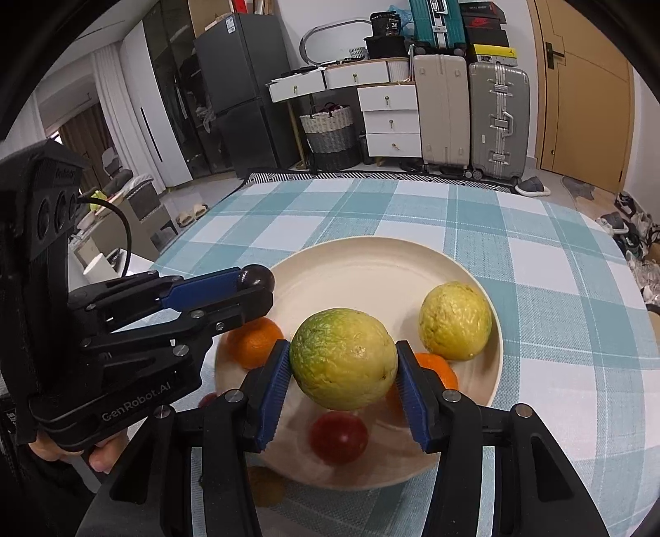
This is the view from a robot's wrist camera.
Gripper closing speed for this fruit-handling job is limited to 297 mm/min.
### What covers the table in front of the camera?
The table is covered with a blue-green and white checked tablecloth.

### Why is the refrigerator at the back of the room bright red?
The refrigerator isn't red; it is dark grey.

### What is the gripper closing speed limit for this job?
297 mm/min

### what depth is the green-yellow fruit at (343, 358) at
(in inches) Format: JSON
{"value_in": 4.0}

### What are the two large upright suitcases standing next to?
They are standing next to a white set of drawers, with a wooden door on their other side.

### At what distance from the camera does the brownish fruit at (266, 488) appear in inches? Format: JSON
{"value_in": 4.2}

### Can you tell me which is farther away, point (462, 238) or the yellow fruit at (456, 320)? Format: JSON
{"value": "point (462, 238)"}

